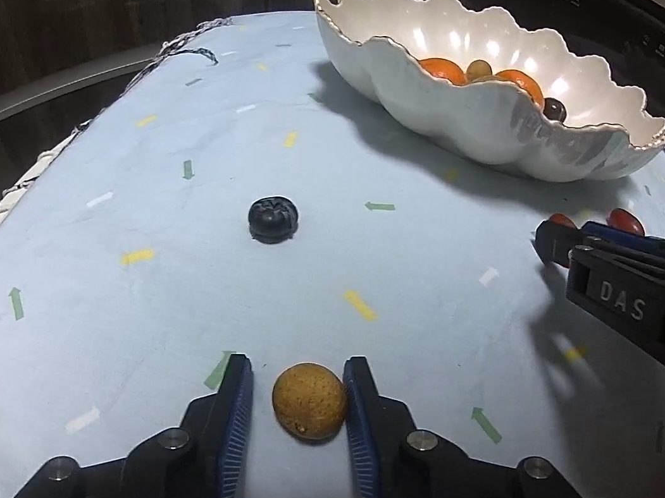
To bring the blue cloth at (428, 244) to the blueberry at (273, 219), should the robot move it toward the left or the right side of the image? -> left
If the fingers spread to 4 centimetres, is the blueberry at (273, 219) too wide for them? (yes/no) -> no
